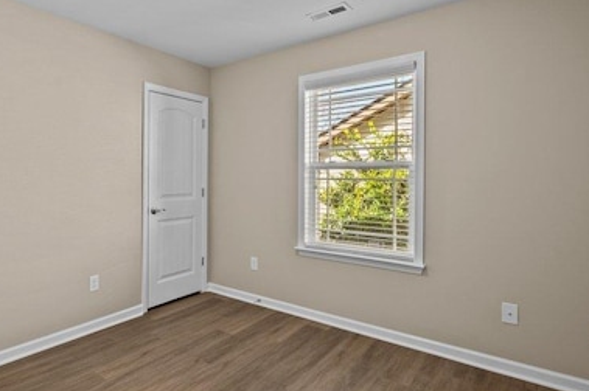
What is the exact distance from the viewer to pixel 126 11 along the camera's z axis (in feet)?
8.38

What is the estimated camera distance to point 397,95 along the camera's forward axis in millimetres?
3066

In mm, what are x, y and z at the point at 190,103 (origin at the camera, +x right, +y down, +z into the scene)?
(-1099, -958, 3741)

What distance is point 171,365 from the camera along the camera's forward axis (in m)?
2.46

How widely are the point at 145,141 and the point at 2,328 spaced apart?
1.80 metres

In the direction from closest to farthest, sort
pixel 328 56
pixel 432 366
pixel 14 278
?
1. pixel 14 278
2. pixel 432 366
3. pixel 328 56

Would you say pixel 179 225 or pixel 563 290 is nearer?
pixel 563 290

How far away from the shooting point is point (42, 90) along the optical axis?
7.99 feet

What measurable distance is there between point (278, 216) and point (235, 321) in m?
1.03

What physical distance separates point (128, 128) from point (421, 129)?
2.36 metres

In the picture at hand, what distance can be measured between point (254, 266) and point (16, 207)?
218 centimetres

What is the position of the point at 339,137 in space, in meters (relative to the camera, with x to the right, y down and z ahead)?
(0.34, -0.50, 3.33)

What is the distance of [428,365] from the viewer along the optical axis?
9.08ft

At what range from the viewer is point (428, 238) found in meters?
2.97

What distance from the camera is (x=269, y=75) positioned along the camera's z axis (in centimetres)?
364

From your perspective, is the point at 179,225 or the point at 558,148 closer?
the point at 558,148

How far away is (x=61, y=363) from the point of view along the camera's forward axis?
7.69ft

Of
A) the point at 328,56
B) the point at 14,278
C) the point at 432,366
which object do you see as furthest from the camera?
the point at 328,56

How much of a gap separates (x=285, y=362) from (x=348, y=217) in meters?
1.28

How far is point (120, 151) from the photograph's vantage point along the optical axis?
3045 mm

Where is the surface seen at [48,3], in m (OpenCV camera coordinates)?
(-1.73, -1.35, 2.34)

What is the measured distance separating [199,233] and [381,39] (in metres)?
2.48

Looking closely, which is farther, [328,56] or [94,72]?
[328,56]
